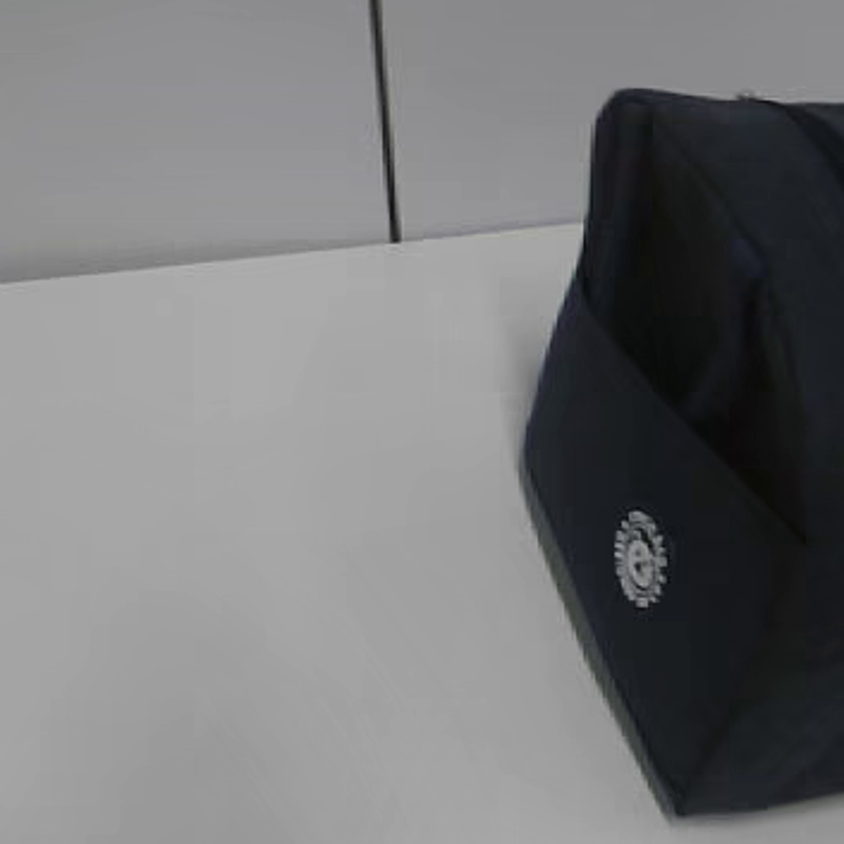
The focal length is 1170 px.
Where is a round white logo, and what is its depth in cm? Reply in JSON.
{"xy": [641, 555], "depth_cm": 38.9}
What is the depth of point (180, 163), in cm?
65.3
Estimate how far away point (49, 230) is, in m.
0.660
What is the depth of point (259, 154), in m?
0.659
